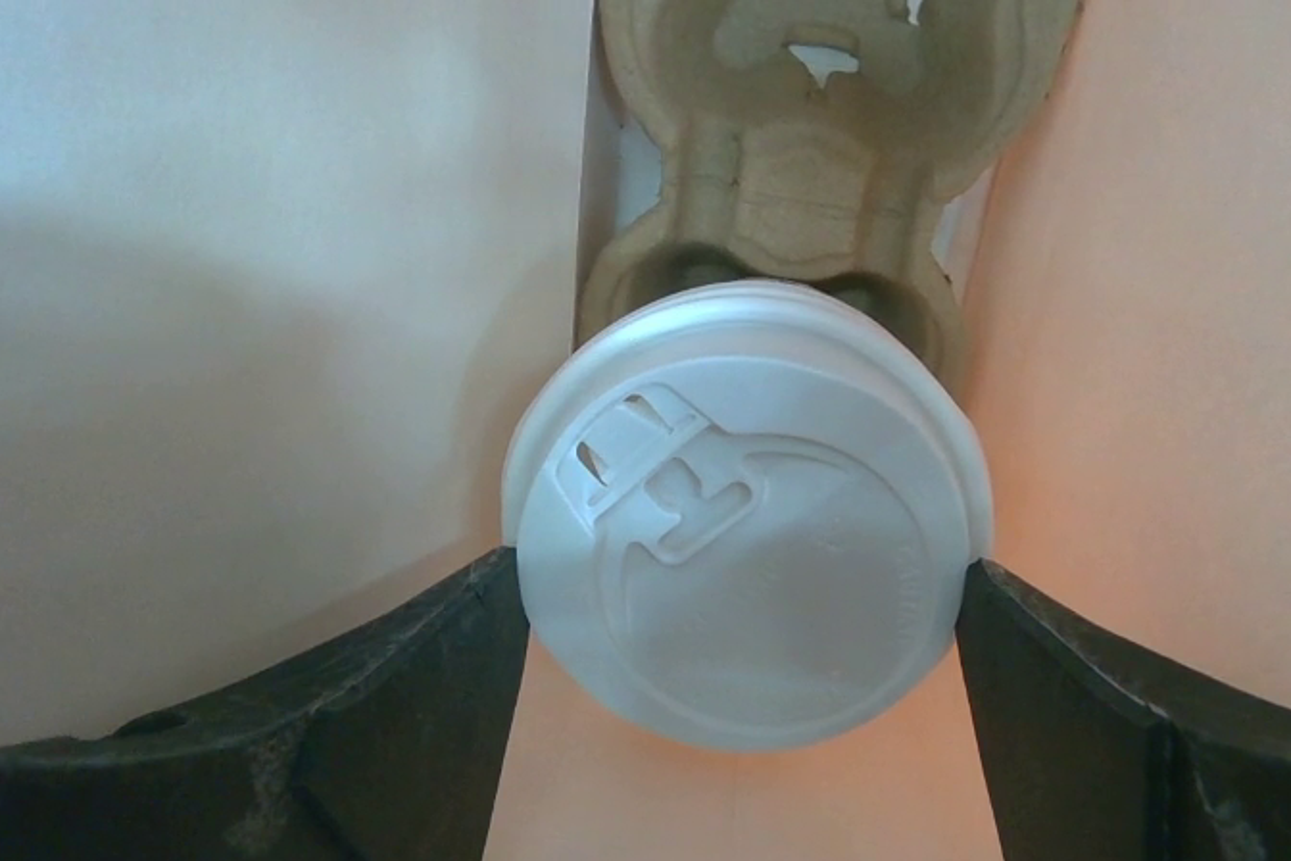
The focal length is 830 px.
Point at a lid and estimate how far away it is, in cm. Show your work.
Pixel: (748, 527)
Endpoints: (581, 682), (909, 353)
Size in the image = sqrt((909 - 581)^2 + (682 - 353)^2) = 465 px
Actual size: about 7.9 cm
Distance from the camera = focal length * actual size / size in the image = 830 * 7.9 / 465 = 14.1 cm
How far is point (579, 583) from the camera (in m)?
0.138
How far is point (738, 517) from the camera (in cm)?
13.4
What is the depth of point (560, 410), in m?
0.131
